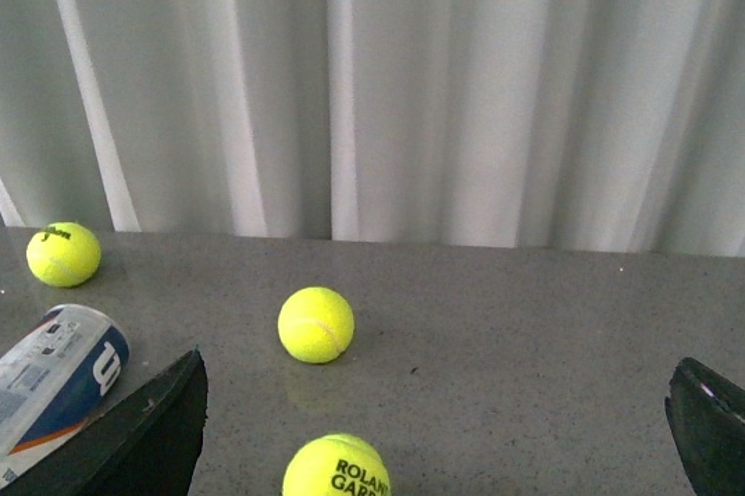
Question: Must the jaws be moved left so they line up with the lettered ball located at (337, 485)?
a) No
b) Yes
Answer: b

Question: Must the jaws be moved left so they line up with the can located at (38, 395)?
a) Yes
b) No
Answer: a

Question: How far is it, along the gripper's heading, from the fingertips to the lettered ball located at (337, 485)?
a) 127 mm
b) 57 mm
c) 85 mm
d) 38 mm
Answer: a

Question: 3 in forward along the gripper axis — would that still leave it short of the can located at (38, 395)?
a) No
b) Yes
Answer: b

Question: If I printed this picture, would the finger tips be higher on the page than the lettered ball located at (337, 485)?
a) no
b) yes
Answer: b

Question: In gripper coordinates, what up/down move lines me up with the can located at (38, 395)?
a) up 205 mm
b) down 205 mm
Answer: b

